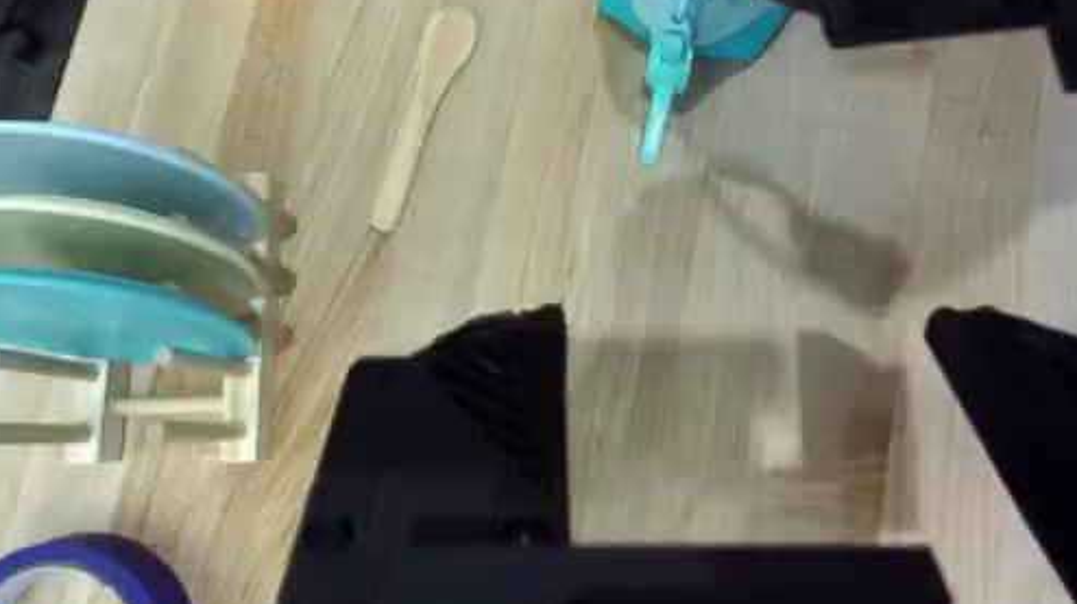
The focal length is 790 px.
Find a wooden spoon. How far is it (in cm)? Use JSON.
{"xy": [452, 31], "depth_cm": 37.0}
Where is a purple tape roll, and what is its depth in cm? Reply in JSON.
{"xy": [107, 557], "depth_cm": 31.9}
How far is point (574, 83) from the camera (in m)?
0.365
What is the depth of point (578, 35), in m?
0.369
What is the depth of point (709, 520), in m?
0.325
